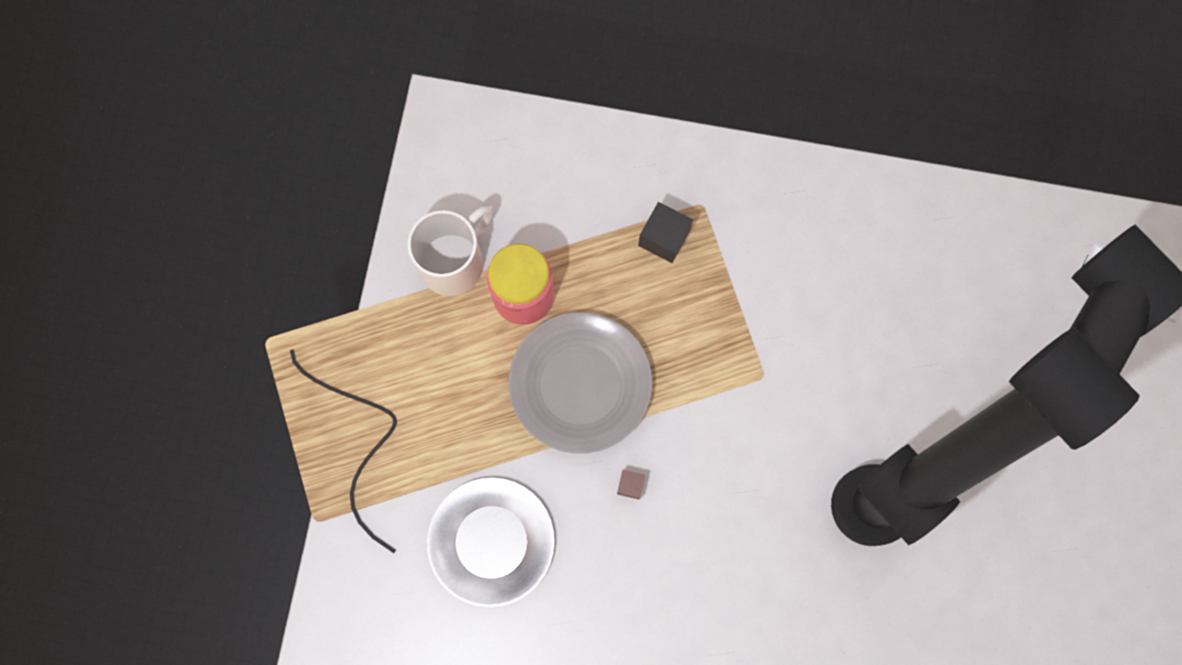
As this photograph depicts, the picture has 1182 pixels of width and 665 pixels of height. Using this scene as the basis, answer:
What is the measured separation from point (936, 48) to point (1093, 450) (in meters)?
1.024

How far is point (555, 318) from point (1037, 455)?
0.609m

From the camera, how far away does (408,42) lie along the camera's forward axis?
2.266 meters

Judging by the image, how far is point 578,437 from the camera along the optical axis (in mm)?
1477

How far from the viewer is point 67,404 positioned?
6.970 ft

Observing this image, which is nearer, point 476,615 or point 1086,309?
point 1086,309

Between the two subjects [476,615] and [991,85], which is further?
[991,85]

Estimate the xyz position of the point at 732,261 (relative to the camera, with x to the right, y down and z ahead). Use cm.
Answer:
(17.8, -8.9, 153.8)

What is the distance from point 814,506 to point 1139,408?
0.419 m

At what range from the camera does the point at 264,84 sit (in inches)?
88.52

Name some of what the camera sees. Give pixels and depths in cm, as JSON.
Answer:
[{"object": "plate", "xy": [490, 542], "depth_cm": 146.1}, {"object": "jar", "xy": [521, 284], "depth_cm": 141.2}]

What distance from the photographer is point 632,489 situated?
57.08 inches

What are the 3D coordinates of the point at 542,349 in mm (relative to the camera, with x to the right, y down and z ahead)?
(-59, 21, 1501)

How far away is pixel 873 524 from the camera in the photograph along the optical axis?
4.606ft

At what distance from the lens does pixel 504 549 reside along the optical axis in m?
1.459

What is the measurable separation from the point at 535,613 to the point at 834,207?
62.6cm

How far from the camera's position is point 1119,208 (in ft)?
5.094
